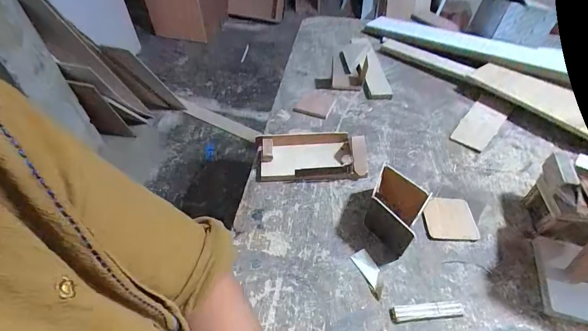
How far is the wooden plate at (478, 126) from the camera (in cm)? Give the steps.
Edges: (490, 107), (466, 146)
Real size ≈ 8.5 cm
Size in pixels = √((490 − 466)² + (146 − 107)²) = 46 px
Focal length ≈ 320 px
Distance from the camera = focal length × real size / size in pixels = 320 × 8.5 / 46 = 59.1 cm
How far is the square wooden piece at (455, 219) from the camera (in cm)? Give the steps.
Edges: (423, 220), (474, 220)
Real size ≈ 7.2 cm
Size in pixels = 474 − 423 = 51 px
Distance from the camera = focal length × real size / size in pixels = 320 × 7.2 / 51 = 45.2 cm
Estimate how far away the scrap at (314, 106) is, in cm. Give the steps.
Edges: (299, 99), (332, 108)
Real size ≈ 6.7 cm
Size in pixels = √((332 − 299)² + (108 − 99)²) = 34 px
Distance from the camera = focal length × real size / size in pixels = 320 × 6.7 / 34 = 63.1 cm
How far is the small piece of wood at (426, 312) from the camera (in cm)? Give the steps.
Edges: (390, 315), (463, 307)
Real size ≈ 8.6 cm
Size in pixels = √((463 − 390)² + (315 − 307)²) = 73 px
Distance from the camera = focal length × real size / size in pixels = 320 × 8.6 / 73 = 37.7 cm
